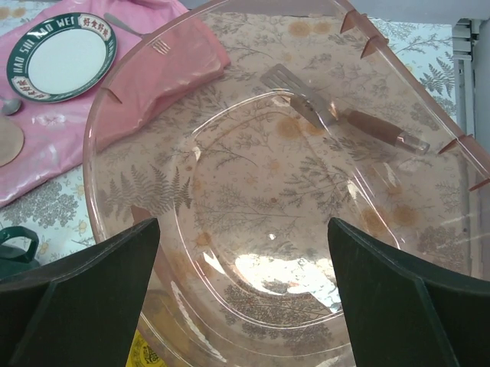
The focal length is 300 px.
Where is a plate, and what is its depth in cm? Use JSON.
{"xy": [60, 59], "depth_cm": 54.1}
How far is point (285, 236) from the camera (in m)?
0.41
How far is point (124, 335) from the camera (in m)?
0.11
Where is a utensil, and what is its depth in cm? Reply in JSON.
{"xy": [157, 43], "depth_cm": 34.2}
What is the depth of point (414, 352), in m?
0.07
